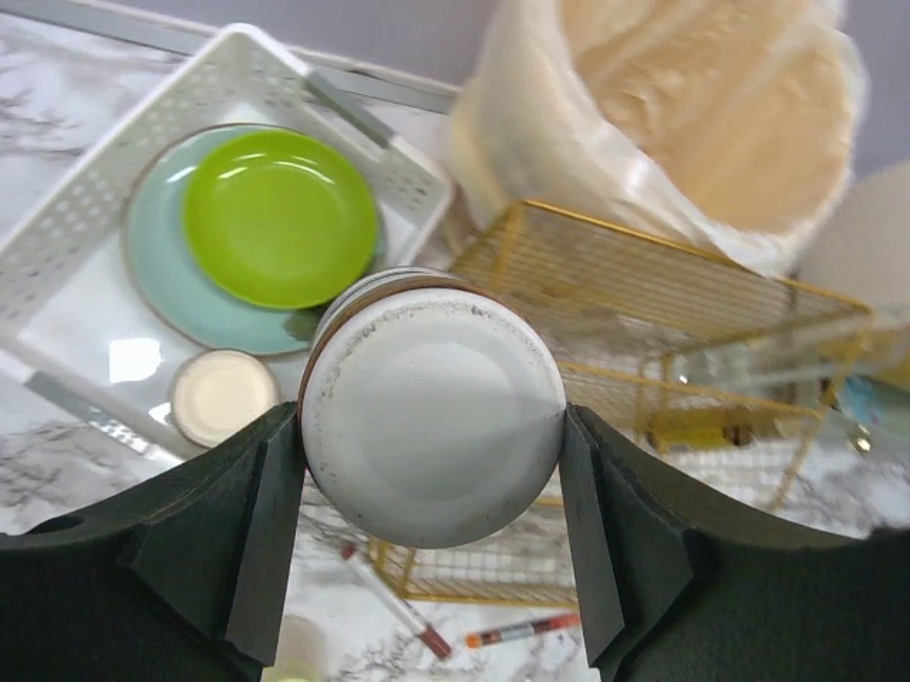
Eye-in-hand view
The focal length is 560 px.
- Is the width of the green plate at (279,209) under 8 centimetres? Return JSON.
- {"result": false}
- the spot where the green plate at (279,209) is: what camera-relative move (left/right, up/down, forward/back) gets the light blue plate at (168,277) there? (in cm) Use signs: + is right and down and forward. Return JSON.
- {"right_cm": 7.4, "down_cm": -6.1, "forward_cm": 3.7}
